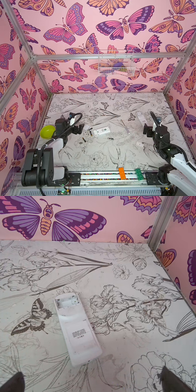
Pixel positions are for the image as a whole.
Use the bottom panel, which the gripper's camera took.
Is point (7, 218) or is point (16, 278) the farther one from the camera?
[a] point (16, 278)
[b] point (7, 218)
b
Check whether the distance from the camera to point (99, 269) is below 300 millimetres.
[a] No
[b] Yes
a
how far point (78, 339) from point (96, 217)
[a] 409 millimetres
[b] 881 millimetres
a
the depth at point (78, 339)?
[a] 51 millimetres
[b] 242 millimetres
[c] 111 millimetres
b
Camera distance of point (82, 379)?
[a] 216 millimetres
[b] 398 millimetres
a
